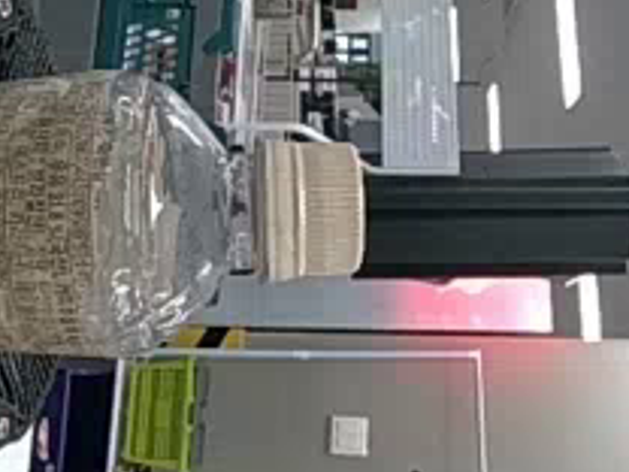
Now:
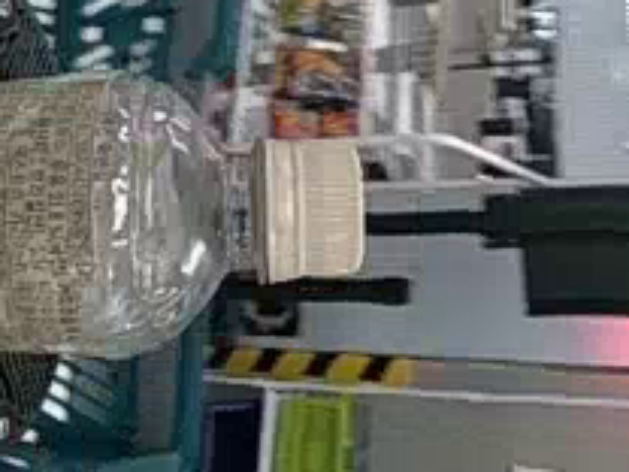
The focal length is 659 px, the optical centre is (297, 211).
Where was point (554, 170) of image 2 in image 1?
[378, 162]
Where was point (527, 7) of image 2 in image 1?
[329, 31]
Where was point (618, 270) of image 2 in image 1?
[421, 240]
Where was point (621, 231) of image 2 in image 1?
[424, 209]
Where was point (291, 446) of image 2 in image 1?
[140, 406]
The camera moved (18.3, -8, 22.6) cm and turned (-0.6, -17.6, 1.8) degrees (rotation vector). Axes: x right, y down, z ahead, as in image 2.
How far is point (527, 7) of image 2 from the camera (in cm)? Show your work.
In image 1: (329, 31)
Lens distortion: small
Without the rotation = (329, 31) rotated by (0.6, 17.6, -1.8) degrees = (536, 7)
Disparity in x = 536 - 527 = 9 px, too small to triangulate
Depth by eye ~ 822.6 cm
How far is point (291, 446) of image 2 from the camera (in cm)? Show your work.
In image 1: (140, 406)
Lens distortion: small
Without the rotation = (140, 406) rotated by (0.6, 17.6, -1.8) degrees = (351, 396)
Disparity in x = 351 - 291 = 60 px
Pixels from centre = 351 - 297 = 54 px
Depth = (focal length * move right - pixels from centre * move ahead) / disparity = (659 * 18.3 - 54 * 22.6) / 60 = (12059.7 - 1220.4) / 60 = 10839.3 / 60 = 180.7 cm
